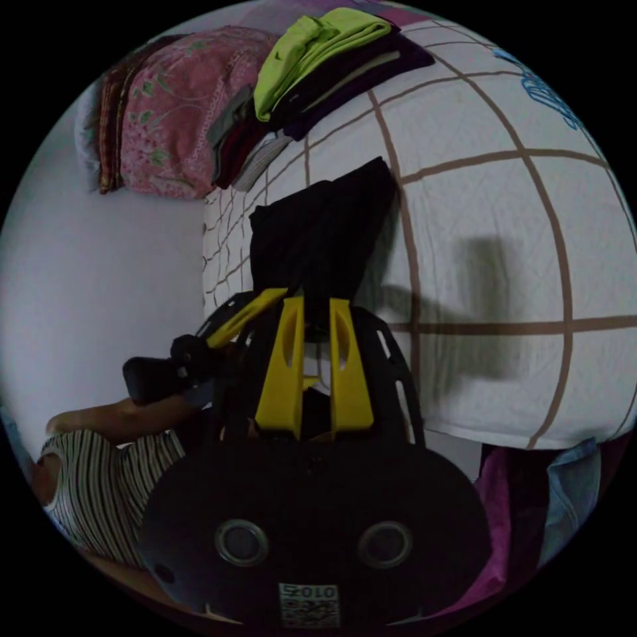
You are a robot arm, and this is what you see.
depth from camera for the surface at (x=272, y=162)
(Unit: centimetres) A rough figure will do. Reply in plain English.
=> It's about 40 centimeters away.
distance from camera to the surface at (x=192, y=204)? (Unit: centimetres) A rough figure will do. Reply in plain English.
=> I'd estimate 84 centimeters.
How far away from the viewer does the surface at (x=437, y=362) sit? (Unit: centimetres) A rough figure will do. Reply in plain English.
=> 18 centimeters.
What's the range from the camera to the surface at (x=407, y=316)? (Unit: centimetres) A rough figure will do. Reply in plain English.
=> 21 centimeters from the camera.
